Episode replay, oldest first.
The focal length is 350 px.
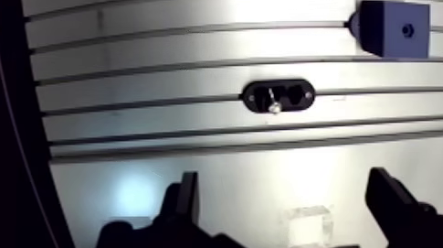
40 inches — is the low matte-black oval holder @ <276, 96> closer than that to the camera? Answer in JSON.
{"answer": true}
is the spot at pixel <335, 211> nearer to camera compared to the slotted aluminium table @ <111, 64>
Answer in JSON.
{"answer": false}
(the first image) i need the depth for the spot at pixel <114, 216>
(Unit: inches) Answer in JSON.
{"answer_in": 21.5}
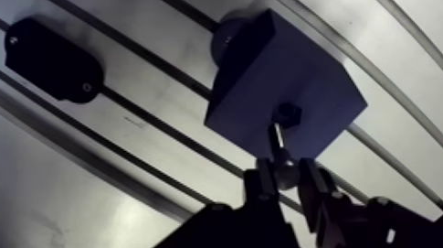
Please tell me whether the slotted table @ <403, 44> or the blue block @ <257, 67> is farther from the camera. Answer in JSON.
{"answer": "slotted table"}
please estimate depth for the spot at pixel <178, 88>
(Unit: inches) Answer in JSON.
{"answer_in": 11.4}
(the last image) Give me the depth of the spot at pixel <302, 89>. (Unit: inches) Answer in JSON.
{"answer_in": 8.1}
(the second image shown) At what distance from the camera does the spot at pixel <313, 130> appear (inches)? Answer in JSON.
{"answer_in": 8.6}
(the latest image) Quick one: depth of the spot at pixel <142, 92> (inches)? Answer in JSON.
{"answer_in": 11.5}
